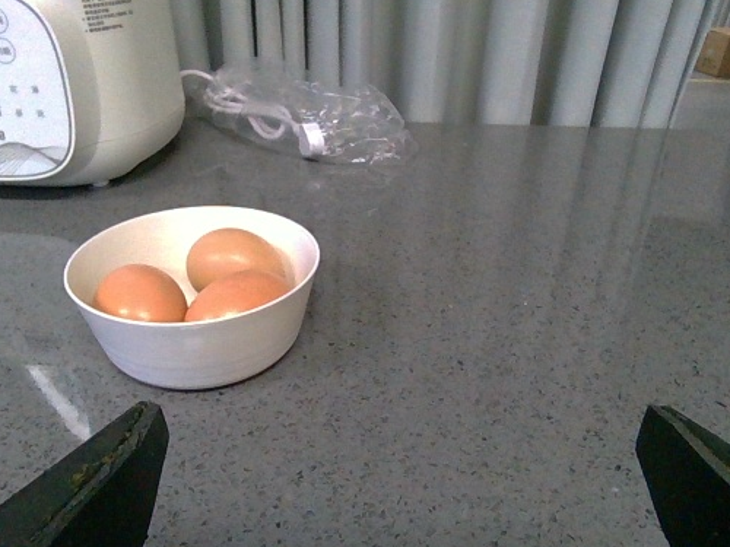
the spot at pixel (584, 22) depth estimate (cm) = 65
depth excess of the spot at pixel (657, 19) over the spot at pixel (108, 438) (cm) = 55
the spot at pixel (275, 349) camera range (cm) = 27
